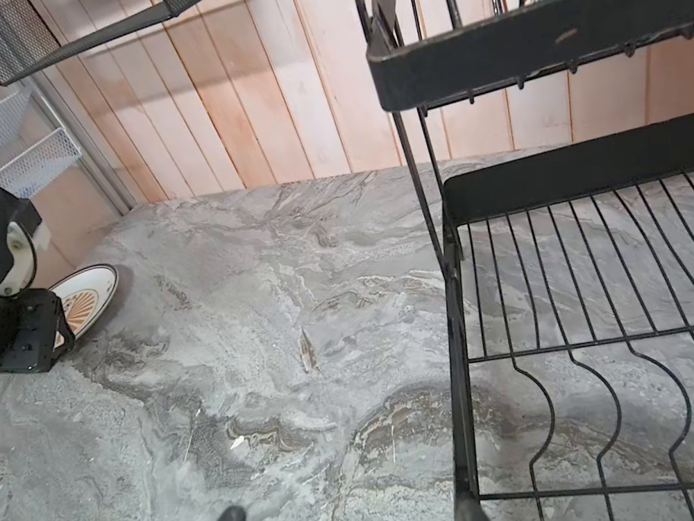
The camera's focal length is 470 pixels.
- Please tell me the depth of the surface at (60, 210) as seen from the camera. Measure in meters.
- Approx. 0.804 m
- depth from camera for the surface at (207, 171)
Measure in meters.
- Approx. 0.777 m
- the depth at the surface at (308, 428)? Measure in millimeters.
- Approx. 369 mm
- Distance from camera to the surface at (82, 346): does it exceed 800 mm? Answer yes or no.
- No
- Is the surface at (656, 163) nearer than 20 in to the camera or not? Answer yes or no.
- Yes
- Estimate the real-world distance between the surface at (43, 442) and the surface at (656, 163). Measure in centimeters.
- Approx. 61.9 cm
